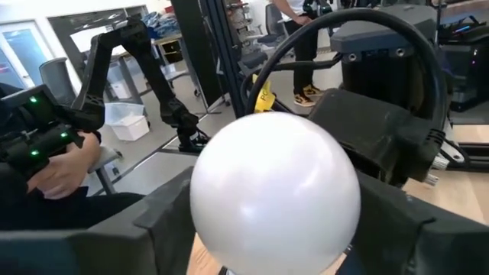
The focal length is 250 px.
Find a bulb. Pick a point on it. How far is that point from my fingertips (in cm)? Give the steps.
Where the fingertips would meet: pixel (266, 180), depth ≈ 10.9 cm
Bulb: pixel (276, 189), depth ≈ 6.9 cm
Ahead = object depth − fingertip depth = 6.9 − 10.9 = -4.0 cm
Right of the fingertips ≈ -0.1 cm
Down from the fingertips ≈ -0.4 cm
Distance = √(ahead² + right² + down²) = √((-4.0)² + (-0.1)² + (-0.4)²) = 4.0 cm
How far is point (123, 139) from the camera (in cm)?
371.0
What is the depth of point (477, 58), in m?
1.880
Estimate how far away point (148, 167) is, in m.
2.718
